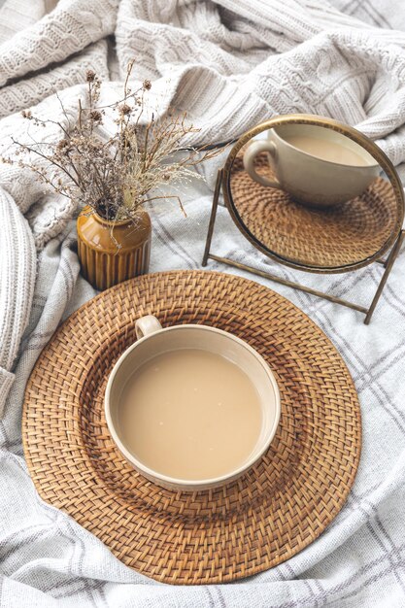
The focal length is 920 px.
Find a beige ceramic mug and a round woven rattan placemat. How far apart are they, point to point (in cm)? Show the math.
Beige ceramic mug: at (211, 344), depth ≈ 73.3 cm
Round woven rattan placemat: at (203, 516), depth ≈ 69.7 cm
Difference across the image ≈ 12.9 cm
Depth difference = 73.3 - 69.7 = 3.6 cm
Total distance = √(difference across the image² + depth difference²) = √(12.9² + 3.6²) = 13.4 cm
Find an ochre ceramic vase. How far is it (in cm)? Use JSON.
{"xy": [113, 249], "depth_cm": 79.1}
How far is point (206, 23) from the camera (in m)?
1.01
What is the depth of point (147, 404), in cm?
71.1
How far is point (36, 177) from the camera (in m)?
0.84
